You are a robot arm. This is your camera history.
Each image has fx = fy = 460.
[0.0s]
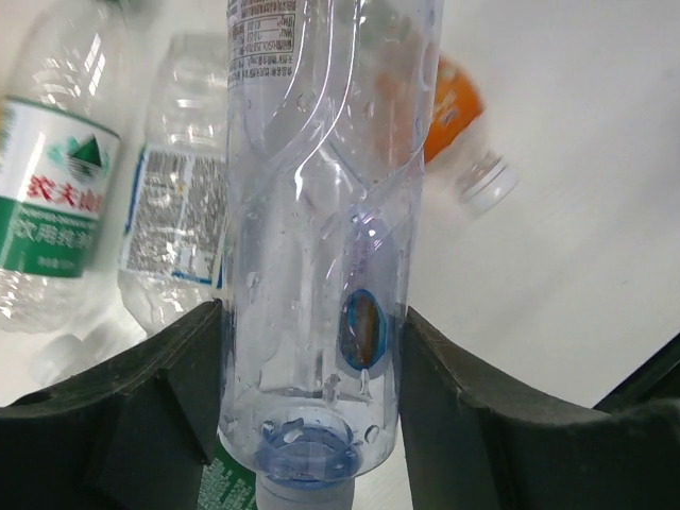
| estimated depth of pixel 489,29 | 12.5 inches |
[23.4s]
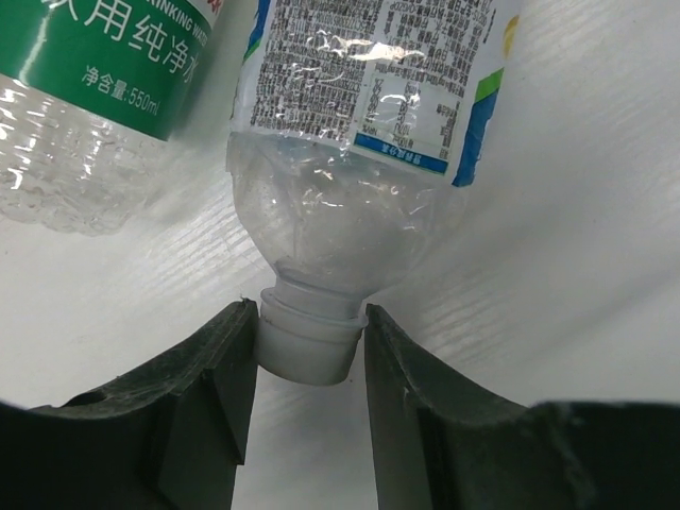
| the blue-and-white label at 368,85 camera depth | 3.9 inches |
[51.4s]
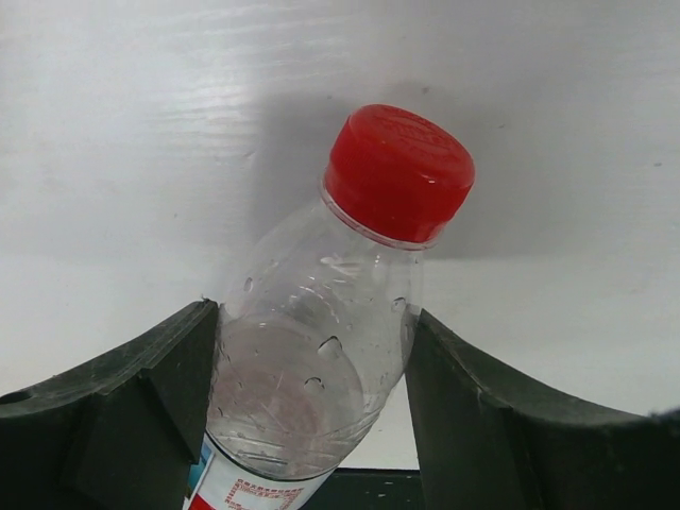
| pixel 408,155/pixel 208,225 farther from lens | Pixel 208,225 |
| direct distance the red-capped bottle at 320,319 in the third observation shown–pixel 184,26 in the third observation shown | 3.6 inches |
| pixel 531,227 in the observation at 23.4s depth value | 6.4 inches |
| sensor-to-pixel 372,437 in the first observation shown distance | 5.0 inches |
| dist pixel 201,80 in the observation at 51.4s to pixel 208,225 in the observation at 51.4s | 2.1 inches |
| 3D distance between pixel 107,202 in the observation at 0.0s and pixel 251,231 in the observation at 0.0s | 9.1 inches |
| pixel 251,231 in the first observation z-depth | 4.6 inches |
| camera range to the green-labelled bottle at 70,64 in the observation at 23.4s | 4.3 inches |
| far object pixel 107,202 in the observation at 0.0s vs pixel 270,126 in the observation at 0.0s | Pixel 107,202 in the observation at 0.0s |
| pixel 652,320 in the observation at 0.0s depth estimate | 12.5 inches |
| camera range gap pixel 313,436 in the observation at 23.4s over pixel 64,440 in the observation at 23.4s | 5.2 inches |
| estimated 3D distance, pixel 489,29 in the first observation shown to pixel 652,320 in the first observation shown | 8.9 inches |
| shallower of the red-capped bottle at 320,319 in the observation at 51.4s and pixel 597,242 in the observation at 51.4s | The red-capped bottle at 320,319 in the observation at 51.4s |
